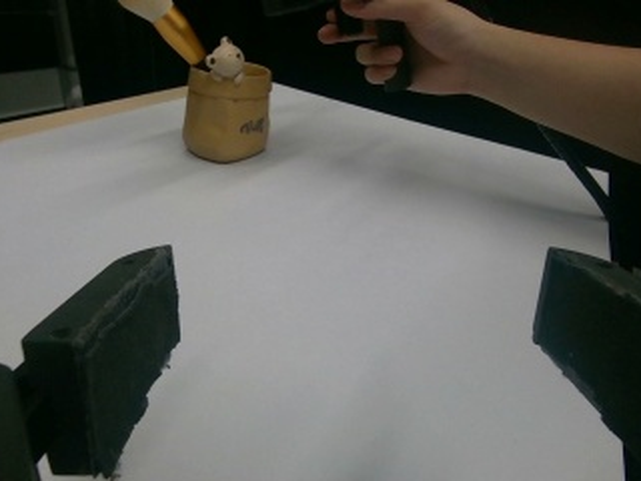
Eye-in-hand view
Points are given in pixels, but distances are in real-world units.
distance from pixel (499, 361) to pixel (295, 123) is roughly 38.1 centimeters
The distance from the camera to pixel (355, 227) is 34.0 centimeters.
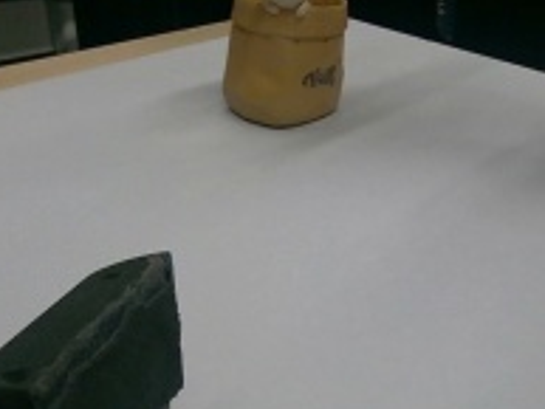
distance from pixel (247, 322) to pixel (213, 331) is roughly 1.4 centimeters
The distance from the camera to pixel (38, 390) is 6.4 centimeters.
